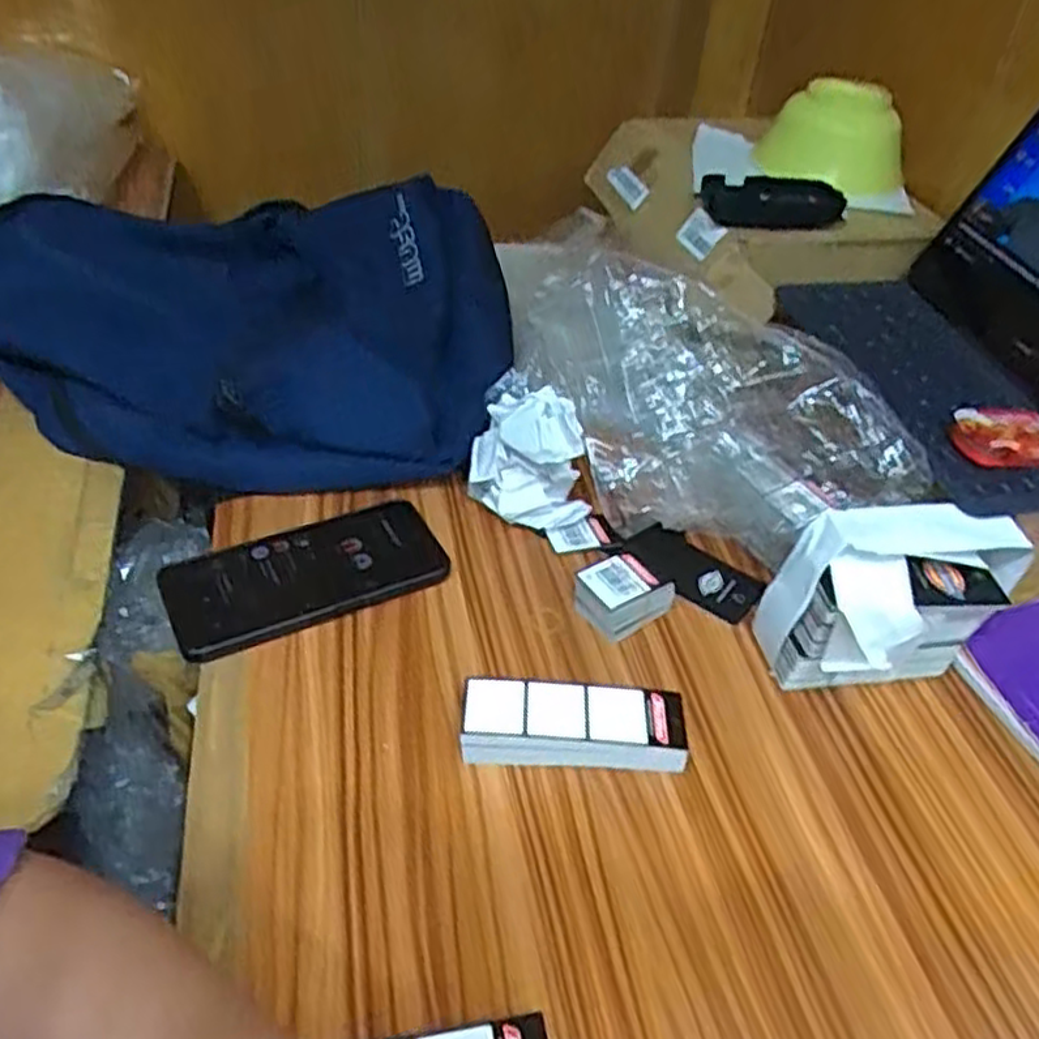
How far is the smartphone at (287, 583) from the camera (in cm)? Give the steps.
Edge pixels: (169, 620), (433, 533)
Real size across the line of sight ≈ 17.6 cm
Apparent size = √((433 - 169)² + (620 - 533)²) = 278 px
Focal length ≈ 860 px
Distance = focal length · real size / apparent size = 860 · 17.6 / 278 = 54.4 cm
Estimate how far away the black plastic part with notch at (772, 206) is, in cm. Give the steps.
Edge pixels: (697, 196), (846, 206)
Real size across the line of sight ≈ 12.0 cm
Apparent size = √((846 - 697)² + (206 - 196)²) = 149 px
Distance = focal length · real size / apparent size = 860 · 12.0 / 149 = 69.3 cm
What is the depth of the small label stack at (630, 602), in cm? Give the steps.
Edge pixels: (596, 630), (672, 583)
Real size across the line of sight ≈ 5.7 cm
Apparent size = √((672 - 596)² + (630 - 583)²) = 89 px
Distance = focal length · real size / apparent size = 860 · 5.7 / 89 = 55.1 cm
